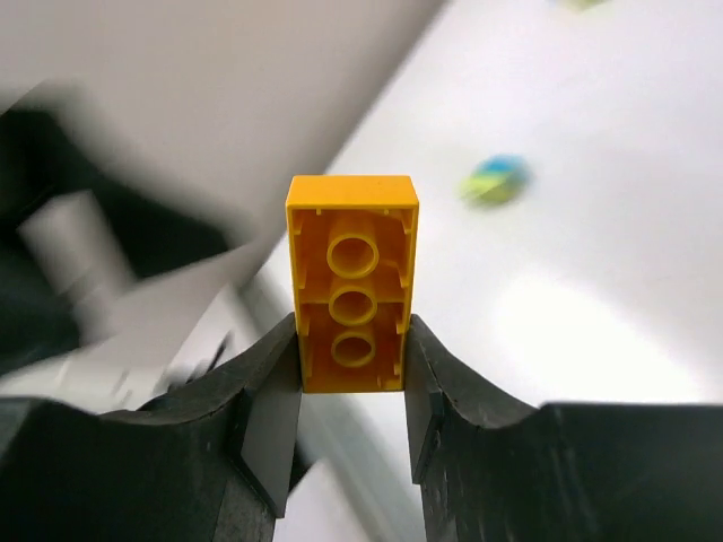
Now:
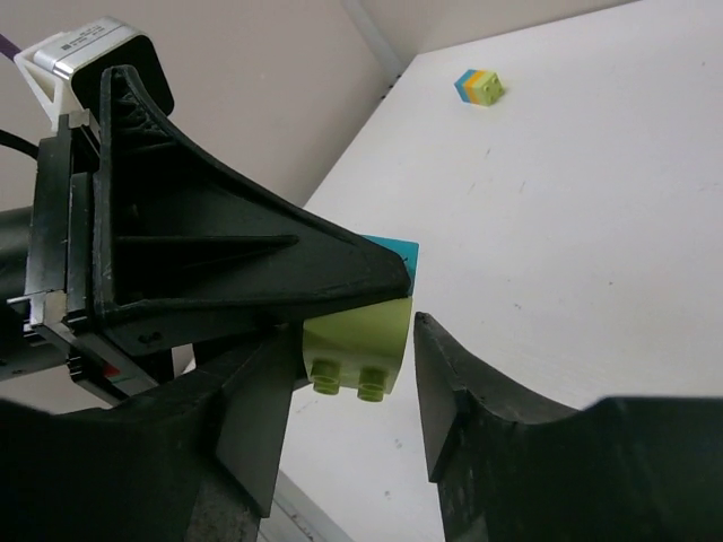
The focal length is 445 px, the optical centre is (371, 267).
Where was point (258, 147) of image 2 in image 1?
[297, 60]
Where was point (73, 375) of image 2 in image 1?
moved
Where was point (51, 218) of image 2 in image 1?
moved
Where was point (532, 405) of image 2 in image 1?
on the gripper
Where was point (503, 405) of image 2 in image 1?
on the gripper
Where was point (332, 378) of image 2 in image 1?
moved
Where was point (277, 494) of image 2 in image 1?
[318, 416]
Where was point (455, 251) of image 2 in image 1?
[487, 216]
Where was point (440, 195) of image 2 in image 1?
[480, 143]
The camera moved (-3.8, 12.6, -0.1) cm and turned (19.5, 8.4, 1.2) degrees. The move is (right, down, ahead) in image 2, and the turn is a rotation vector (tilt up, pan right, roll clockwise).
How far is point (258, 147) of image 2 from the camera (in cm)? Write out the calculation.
In image 1: (297, 60)
Lens distortion: small
Corrected for the turn = (297, 60) rotated by (-19.5, -8.4, -1.2) degrees = (235, 223)
Shift in y = 223 − 147 = 76 px
Pixels from centre = 223 − 267 = -44 px
Depth = (focal length × move down − pixels from centre × move ahead) / shift = (445 × 12.6 − (-44) × (-0.1)) / 76 = (5607 − 4.4) / 76 = 5602.6 / 76 = 73.7 cm
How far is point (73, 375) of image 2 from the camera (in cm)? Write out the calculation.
In image 1: it moved, so can't triangulate
Depth by eye ≈ 12.1 cm
